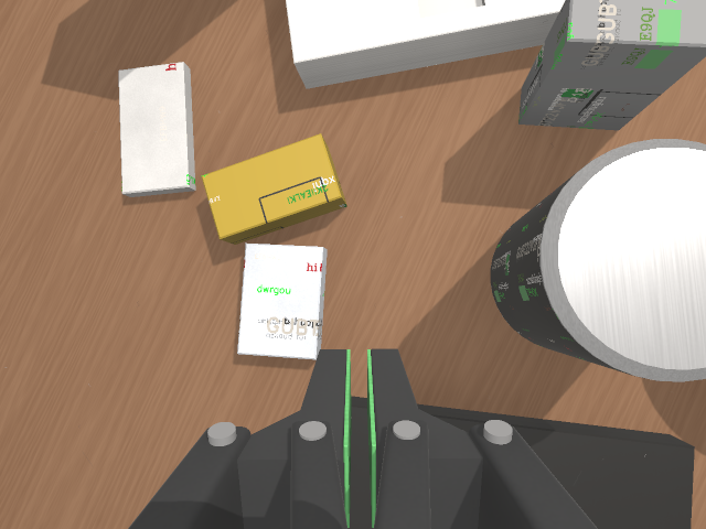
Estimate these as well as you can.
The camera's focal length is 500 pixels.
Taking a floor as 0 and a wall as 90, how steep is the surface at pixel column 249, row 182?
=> approximately 0 deg
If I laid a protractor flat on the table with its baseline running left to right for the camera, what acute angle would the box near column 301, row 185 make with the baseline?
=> approximately 18 deg
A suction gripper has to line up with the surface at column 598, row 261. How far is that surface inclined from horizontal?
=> approximately 0 deg
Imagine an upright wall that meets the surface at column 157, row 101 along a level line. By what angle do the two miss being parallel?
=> approximately 90 deg
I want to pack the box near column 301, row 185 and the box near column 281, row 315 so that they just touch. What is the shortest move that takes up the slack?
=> approximately 0.004 metres
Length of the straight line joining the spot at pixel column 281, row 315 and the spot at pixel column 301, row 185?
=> approximately 0.067 metres
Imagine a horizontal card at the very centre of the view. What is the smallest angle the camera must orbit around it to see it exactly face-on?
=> approximately 8 deg
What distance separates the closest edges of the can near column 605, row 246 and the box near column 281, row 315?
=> approximately 0.086 metres
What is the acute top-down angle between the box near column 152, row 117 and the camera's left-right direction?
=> approximately 86 deg
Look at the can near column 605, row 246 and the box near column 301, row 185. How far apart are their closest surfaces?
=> approximately 0.081 metres
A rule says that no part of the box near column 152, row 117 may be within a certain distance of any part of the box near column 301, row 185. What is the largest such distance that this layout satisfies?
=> approximately 0.013 metres
